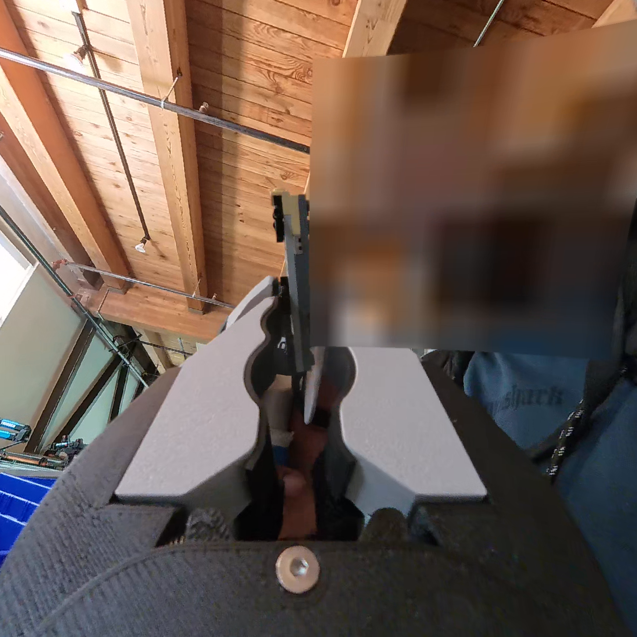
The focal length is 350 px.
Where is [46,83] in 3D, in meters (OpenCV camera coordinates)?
(-2.187, -1.851, 2.737)

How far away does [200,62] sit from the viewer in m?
2.44

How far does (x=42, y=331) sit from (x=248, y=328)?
18.500ft

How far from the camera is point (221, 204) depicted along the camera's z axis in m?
3.63

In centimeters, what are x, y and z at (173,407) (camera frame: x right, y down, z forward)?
(-3.4, 2.1, 7.9)

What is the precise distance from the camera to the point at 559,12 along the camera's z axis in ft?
6.62

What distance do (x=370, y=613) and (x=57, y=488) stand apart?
0.06 meters

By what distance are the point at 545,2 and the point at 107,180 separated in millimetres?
3738

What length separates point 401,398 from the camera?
0.278ft

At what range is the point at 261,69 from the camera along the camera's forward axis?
7.937 ft

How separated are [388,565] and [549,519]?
0.103 feet

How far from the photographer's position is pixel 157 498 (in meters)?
0.06

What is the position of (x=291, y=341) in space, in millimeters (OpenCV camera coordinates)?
(-13, 11, 152)

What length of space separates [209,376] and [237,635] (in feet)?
0.18

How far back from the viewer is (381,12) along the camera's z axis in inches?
72.54

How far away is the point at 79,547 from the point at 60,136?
4.14 metres

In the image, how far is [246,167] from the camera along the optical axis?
3167 millimetres

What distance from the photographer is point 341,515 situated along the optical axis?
186 mm
